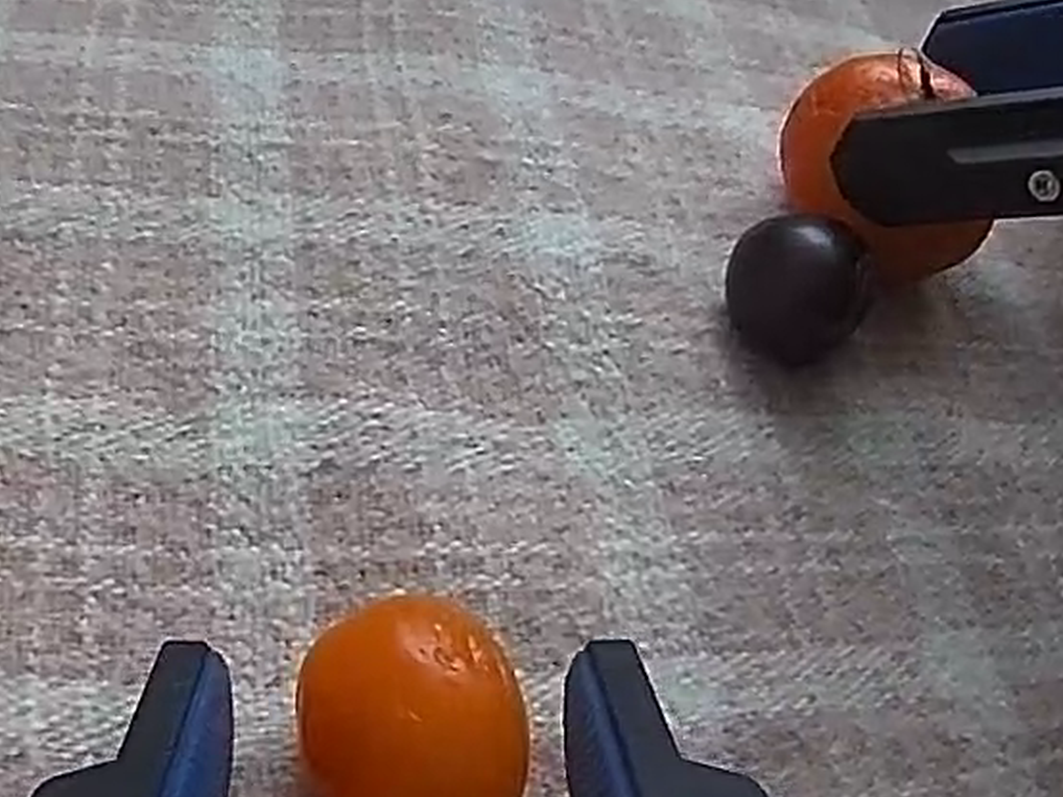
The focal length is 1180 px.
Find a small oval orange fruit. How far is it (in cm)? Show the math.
Position in the image: (405, 694)
Edge pixels: (296, 733), (528, 733)
Apparent size = 528 - 296 = 232 px
Real size ≈ 2.4 cm
Depth = focal length · real size / apparent size = 1180 · 2.4 / 232 = 12.2 cm
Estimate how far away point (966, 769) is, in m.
0.14
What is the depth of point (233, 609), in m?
0.14
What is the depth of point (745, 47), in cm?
24.3
